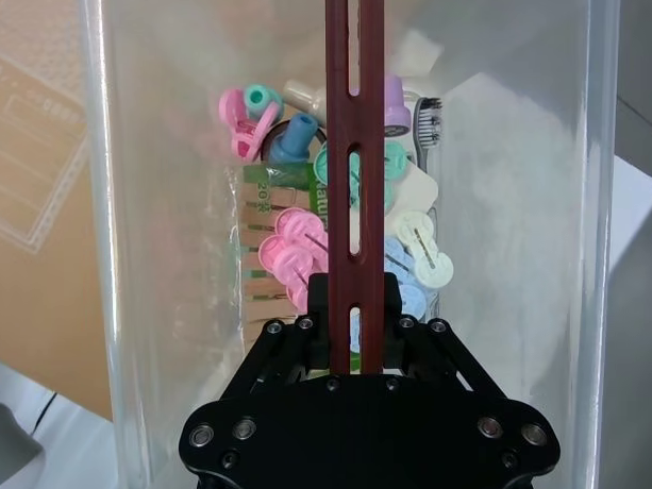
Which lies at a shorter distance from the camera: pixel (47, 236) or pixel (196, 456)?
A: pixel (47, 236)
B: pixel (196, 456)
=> B
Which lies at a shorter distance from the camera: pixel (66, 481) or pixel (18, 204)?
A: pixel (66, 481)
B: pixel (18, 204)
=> B
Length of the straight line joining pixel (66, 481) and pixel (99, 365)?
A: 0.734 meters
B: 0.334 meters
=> B
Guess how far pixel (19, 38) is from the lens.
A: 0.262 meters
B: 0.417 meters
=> B
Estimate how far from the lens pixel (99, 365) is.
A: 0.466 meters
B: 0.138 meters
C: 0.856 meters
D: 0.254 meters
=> A
